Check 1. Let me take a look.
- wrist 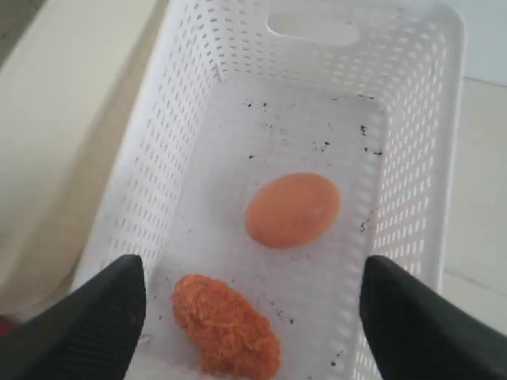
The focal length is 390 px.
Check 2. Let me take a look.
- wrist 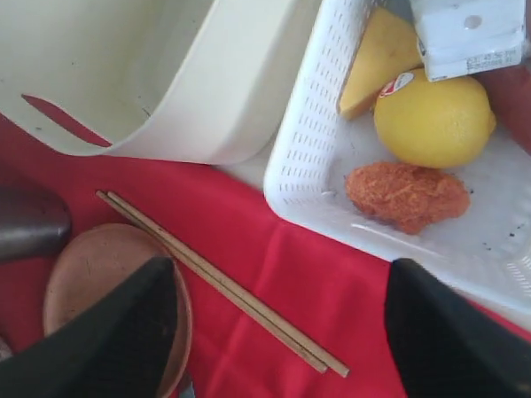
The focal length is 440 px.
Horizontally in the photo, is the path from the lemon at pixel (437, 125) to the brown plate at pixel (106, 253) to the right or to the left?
Left.

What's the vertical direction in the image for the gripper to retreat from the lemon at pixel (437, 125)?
Down.

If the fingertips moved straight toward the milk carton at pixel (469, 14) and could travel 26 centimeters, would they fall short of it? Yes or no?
No.

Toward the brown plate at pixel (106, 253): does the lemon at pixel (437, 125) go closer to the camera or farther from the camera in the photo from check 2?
Farther.

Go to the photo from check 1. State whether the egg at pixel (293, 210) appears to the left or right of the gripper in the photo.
Right.

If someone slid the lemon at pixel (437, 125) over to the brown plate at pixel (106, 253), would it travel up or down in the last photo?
Down.

